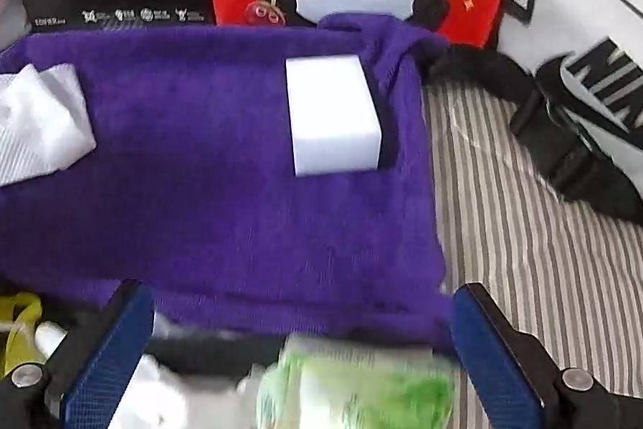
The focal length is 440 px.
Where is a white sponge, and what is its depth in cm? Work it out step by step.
Position in the image: (335, 123)
Edge pixels: (290, 117), (375, 110)
Size in pixels = sqrt((375 - 290)^2 + (117 - 110)^2) = 85 px
Physical size: about 4.9 cm
Depth = focal length * physical size / size in pixels = 440 * 4.9 / 85 = 25.4 cm
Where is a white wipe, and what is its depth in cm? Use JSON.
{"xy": [24, 123], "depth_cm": 26.9}
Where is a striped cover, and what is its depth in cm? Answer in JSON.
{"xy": [606, 291], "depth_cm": 21.9}
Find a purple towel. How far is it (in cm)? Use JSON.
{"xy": [187, 197], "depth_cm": 25.9}
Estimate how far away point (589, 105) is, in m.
0.251
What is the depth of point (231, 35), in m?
0.308
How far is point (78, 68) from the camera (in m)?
0.321
